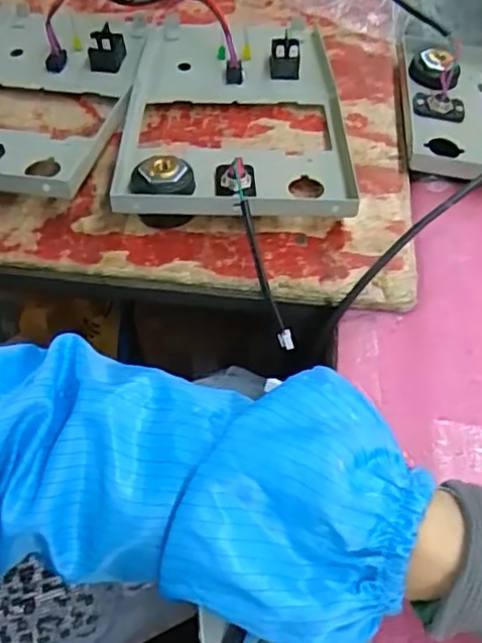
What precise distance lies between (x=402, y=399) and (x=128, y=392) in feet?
0.491

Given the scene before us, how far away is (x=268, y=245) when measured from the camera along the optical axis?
39.1 cm

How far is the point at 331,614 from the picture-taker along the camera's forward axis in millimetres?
221

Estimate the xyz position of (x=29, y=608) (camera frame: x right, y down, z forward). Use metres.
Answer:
(-0.115, 0.156, 0.358)

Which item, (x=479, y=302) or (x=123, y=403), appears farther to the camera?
(x=479, y=302)

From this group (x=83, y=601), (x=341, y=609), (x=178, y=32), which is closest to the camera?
(x=341, y=609)

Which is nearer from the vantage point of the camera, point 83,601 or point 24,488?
point 24,488

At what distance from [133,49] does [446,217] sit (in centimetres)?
29.3

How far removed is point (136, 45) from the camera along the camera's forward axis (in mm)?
519

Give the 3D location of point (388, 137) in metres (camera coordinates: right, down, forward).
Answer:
(0.108, -0.134, 0.453)

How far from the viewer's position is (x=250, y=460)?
0.227 meters

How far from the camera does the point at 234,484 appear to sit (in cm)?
22.7

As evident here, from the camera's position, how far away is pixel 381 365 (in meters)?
0.352

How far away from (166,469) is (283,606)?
0.213ft

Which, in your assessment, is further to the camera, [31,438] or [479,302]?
[479,302]

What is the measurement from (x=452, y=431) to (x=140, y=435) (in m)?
0.163

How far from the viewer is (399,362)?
35.2 cm

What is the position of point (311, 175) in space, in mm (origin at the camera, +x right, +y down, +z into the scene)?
(46, -95, 407)

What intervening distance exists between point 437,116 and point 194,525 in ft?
1.161

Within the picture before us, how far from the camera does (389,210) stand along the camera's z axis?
1.338 feet

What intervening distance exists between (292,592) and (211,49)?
0.419 meters

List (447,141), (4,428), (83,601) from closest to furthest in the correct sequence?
(4,428) < (83,601) < (447,141)

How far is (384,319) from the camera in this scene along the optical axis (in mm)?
373
